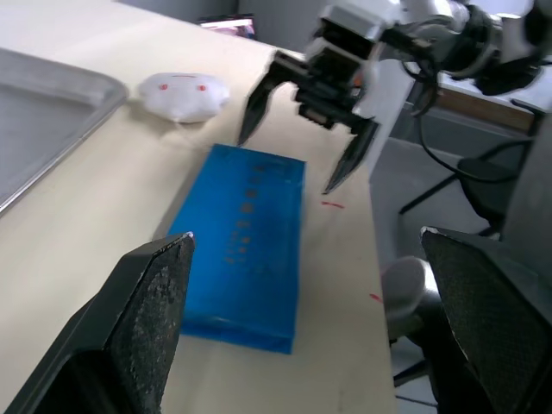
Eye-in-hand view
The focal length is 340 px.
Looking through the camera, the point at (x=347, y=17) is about 21.5 cm away.
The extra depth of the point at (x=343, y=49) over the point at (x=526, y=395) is 18.3 cm.
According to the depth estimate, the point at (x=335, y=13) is 21.7 cm from the camera.
